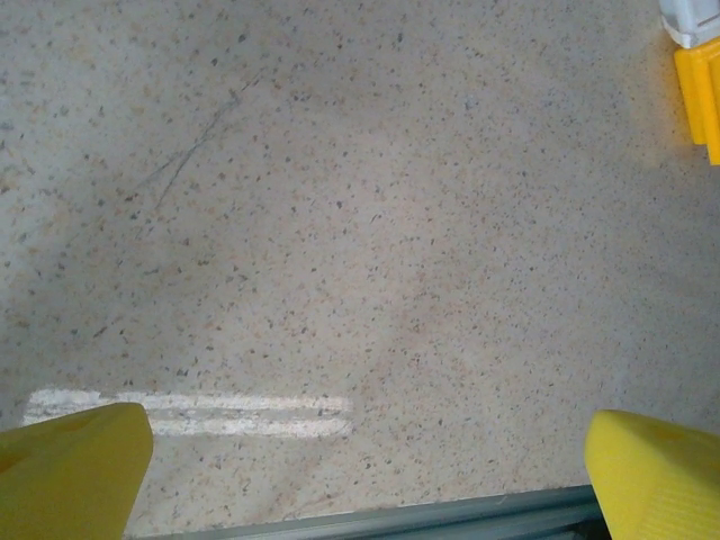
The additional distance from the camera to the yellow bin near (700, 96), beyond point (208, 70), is 17.9 cm.
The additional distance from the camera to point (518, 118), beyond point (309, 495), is 4.3 cm.
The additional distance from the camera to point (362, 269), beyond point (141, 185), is 6.6 cm.
